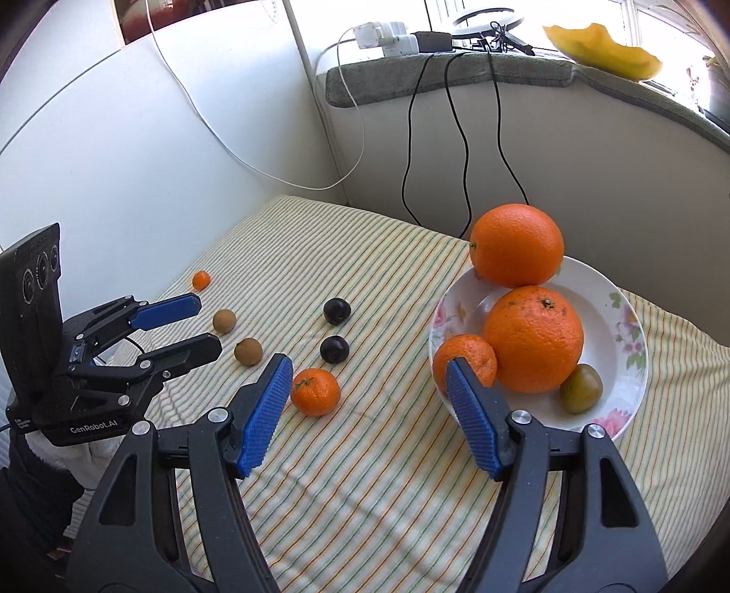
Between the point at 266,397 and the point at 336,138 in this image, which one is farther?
the point at 336,138

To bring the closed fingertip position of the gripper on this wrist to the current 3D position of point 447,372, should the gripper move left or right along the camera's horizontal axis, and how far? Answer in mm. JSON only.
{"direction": "right", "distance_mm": 32}

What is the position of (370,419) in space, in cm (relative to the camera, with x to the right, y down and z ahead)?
(0.3, 9.5, 19.0)

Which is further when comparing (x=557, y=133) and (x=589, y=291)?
(x=557, y=133)

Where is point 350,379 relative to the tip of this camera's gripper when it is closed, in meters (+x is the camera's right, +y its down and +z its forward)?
(-0.014, 0.035, 0.087)

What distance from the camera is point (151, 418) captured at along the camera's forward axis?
21.3 cm

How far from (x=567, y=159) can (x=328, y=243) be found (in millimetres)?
337

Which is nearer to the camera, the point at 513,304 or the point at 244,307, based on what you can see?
the point at 513,304

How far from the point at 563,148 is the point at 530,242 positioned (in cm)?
23.1

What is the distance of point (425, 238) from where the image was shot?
307 millimetres

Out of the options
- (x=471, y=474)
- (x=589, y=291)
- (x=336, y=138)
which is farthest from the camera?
(x=336, y=138)

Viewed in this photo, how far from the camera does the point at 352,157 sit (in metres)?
0.515

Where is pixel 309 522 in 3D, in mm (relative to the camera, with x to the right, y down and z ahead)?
(-39, 160, 140)

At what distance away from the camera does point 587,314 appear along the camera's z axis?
18.0cm

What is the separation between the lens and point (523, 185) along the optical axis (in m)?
0.342

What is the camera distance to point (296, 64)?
0.397 meters

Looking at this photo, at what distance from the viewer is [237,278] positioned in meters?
0.341

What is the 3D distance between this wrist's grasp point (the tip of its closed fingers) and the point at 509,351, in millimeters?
84

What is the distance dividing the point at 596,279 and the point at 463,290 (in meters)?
0.124

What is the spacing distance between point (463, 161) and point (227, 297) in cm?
37.4

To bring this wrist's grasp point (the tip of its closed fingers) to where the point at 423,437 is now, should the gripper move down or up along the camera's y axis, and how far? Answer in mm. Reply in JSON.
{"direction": "down", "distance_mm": 65}

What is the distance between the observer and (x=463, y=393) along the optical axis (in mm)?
91

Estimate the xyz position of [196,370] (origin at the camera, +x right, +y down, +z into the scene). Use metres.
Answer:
(-0.181, 0.086, 0.251)

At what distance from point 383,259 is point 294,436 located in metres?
0.195

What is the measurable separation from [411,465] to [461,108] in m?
0.405

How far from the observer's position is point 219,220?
0.424m

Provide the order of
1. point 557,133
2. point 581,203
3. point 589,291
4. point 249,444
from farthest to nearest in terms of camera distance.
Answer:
point 581,203
point 557,133
point 589,291
point 249,444
